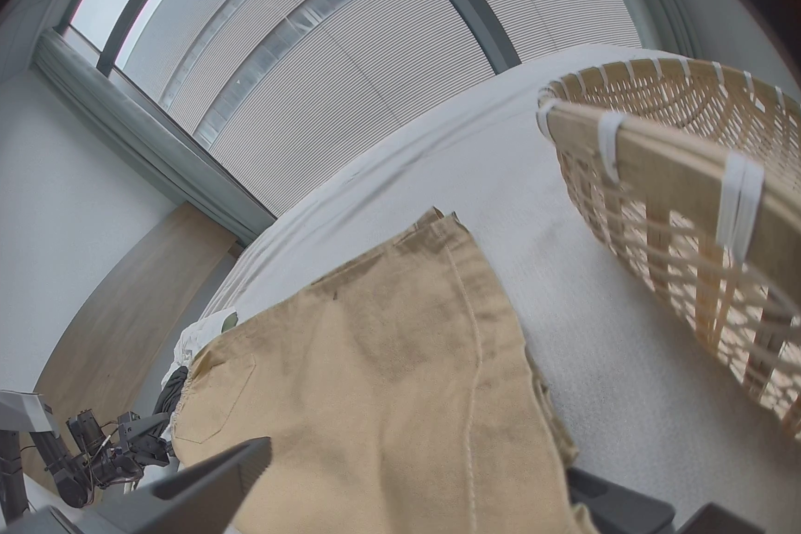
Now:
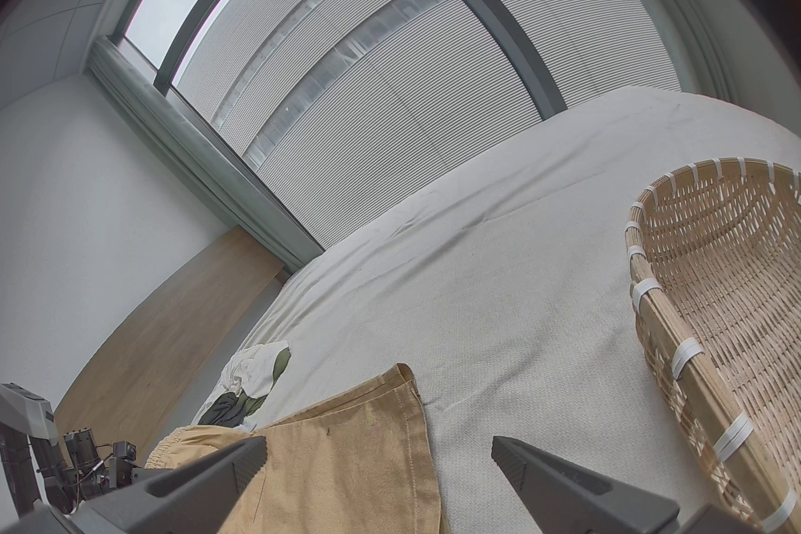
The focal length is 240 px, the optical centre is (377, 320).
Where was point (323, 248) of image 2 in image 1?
[276, 217]
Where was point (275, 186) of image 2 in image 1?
[222, 157]
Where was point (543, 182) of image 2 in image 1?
[485, 119]
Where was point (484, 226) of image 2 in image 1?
[422, 162]
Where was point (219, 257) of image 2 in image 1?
[169, 236]
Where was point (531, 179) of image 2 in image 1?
[473, 118]
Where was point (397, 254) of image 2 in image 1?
[339, 204]
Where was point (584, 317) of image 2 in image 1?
[518, 216]
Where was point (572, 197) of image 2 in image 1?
[512, 125]
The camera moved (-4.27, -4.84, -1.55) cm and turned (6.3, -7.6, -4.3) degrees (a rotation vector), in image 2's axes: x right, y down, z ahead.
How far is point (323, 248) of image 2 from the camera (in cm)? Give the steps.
Same point in image 1: (276, 217)
Lens distortion: too large to triangulate
Estimated depth: about 138.6 cm
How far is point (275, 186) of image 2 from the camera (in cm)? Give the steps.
Same point in image 1: (222, 157)
Lens distortion: too large to triangulate
Estimated depth: about 121.0 cm
